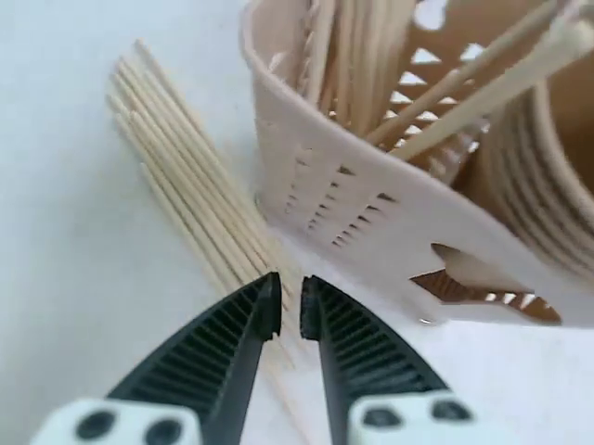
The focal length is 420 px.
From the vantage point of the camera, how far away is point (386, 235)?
17.0cm

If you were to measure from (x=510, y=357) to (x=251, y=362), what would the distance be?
0.703 ft

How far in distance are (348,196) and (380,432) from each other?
0.09 metres

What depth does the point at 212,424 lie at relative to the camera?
0.253 feet

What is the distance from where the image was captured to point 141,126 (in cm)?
27.5

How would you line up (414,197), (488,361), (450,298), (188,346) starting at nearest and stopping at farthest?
1. (188,346)
2. (414,197)
3. (450,298)
4. (488,361)

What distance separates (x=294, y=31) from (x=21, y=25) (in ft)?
0.79

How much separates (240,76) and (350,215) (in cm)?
16.3

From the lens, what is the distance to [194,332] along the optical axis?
0.337 ft

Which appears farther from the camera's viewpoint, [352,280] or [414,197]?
[352,280]

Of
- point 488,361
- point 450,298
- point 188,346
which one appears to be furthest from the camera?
point 488,361

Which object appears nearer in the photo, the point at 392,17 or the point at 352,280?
the point at 392,17

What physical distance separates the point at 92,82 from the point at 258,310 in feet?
0.76

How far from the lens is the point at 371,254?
205 mm

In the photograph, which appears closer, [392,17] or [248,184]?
[392,17]

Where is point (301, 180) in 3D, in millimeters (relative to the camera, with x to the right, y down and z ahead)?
(4, -14, 167)

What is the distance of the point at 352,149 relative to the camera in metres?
0.12

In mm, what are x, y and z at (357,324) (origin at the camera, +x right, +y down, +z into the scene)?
(16, 27, 105)

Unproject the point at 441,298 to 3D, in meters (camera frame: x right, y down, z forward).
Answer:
(0.075, 0.042, 0.211)

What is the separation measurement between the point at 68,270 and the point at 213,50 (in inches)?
6.78

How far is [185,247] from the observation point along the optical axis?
0.26 metres

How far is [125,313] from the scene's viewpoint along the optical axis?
0.25 metres

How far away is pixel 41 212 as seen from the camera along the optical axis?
0.26m
